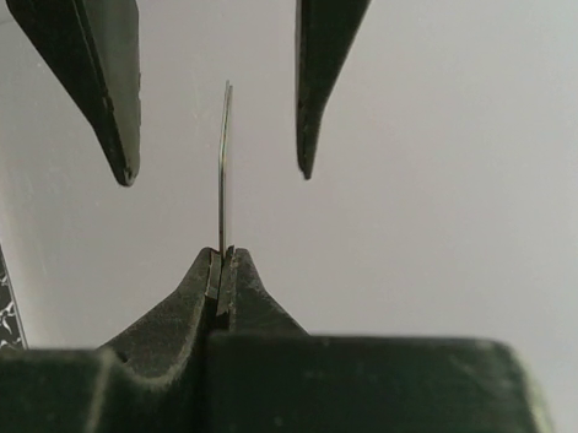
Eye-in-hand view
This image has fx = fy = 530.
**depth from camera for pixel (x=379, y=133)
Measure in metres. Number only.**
0.659

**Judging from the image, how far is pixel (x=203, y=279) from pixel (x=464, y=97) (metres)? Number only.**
0.603

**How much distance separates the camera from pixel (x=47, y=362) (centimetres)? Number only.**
3.2

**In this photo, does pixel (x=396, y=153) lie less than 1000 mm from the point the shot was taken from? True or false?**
true

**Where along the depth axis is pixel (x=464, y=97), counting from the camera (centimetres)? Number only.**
64.9

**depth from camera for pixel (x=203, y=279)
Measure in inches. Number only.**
4.5

